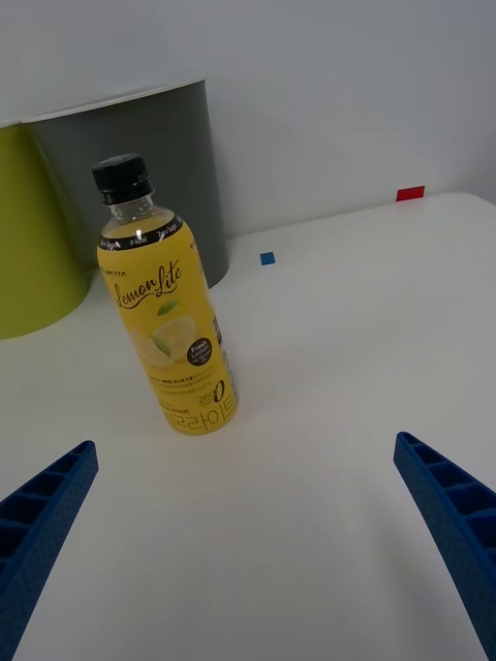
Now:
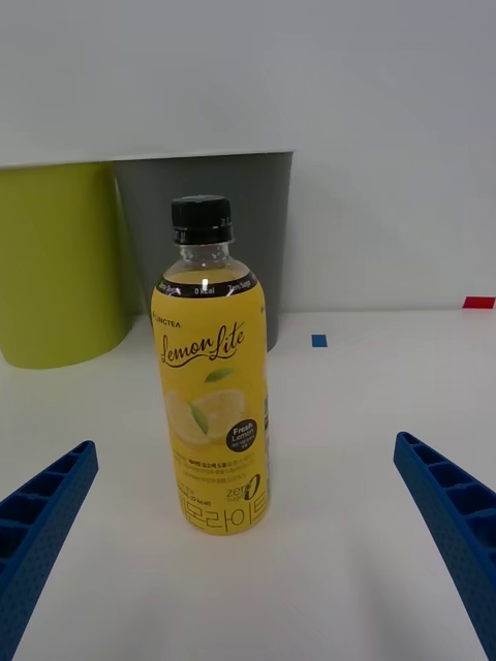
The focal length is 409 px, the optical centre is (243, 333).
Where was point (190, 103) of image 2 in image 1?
[92, 39]
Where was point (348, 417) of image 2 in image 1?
[298, 321]
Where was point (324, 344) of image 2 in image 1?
[272, 260]
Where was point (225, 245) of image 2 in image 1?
[148, 197]
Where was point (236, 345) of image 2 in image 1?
[175, 280]
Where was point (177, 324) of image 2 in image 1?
[123, 273]
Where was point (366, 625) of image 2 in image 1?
[319, 469]
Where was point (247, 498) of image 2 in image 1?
[216, 400]
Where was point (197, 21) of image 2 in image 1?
out of view
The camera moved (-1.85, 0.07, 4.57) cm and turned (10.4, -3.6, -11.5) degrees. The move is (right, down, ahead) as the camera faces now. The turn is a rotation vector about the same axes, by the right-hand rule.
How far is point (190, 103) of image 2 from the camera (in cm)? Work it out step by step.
Same point in image 1: (92, 39)
Lens distortion: too large to triangulate
Depth by eye ≈ 51.2 cm
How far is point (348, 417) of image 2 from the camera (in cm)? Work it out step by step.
Same point in image 1: (298, 321)
Lens distortion: small
Without the rotation = (298, 321) rotated by (-10.4, 3.6, 11.5) degrees = (319, 410)
Parallax in x = 319 − 348 = -29 px
Pixels from centre = 319 − 243 = 76 px
Depth = (focal length × move right − pixels from centre × move ahead) / parallax = (409 × (-1.85) − 76 × 4.57) / (-29) = (-756.65 − 347.32) / (-29) = -1103.97 / (-29) = 38.1 cm
